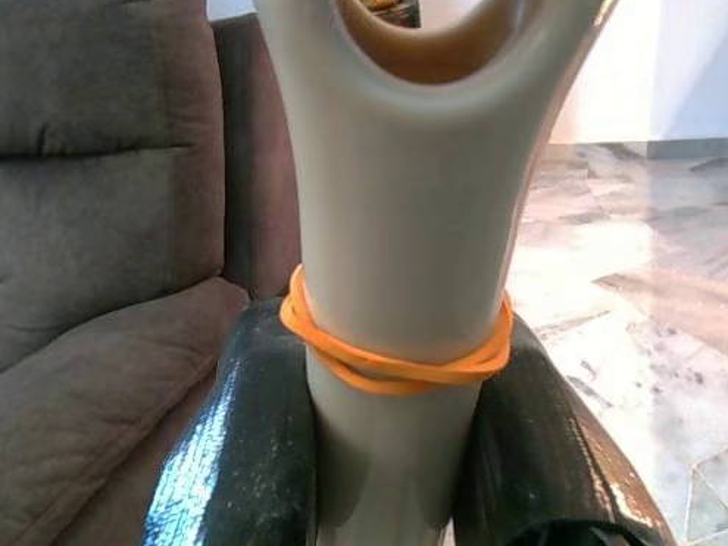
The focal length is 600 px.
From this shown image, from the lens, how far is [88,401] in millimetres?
588

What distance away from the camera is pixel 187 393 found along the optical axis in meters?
0.715

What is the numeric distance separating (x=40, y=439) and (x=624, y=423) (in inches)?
41.74

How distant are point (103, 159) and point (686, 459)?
1092 millimetres

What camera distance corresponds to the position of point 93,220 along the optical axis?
2.539 ft

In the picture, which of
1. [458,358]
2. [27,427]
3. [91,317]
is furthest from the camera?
[91,317]

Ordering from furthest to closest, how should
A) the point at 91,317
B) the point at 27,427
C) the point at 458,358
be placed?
the point at 91,317
the point at 27,427
the point at 458,358

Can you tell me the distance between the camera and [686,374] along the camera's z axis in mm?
1307

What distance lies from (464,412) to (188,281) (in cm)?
78.4

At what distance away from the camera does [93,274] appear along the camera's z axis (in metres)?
0.777

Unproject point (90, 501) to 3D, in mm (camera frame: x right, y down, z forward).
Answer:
(-256, 214, 544)

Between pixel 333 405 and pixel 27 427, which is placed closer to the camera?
pixel 333 405

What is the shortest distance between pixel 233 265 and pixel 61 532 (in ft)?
1.400

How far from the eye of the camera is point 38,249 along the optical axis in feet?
2.597

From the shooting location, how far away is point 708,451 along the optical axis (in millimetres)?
1114

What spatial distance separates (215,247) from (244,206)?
75 millimetres

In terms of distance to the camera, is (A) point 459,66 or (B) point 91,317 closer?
(A) point 459,66

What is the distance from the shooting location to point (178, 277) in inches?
31.39

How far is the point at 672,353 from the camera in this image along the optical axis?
1373 mm

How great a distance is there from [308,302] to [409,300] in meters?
0.011

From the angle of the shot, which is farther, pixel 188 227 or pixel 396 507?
pixel 188 227

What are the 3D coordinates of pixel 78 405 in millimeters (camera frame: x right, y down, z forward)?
(-284, 132, 581)

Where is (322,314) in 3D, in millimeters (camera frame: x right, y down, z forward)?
(-4, 4, 61)
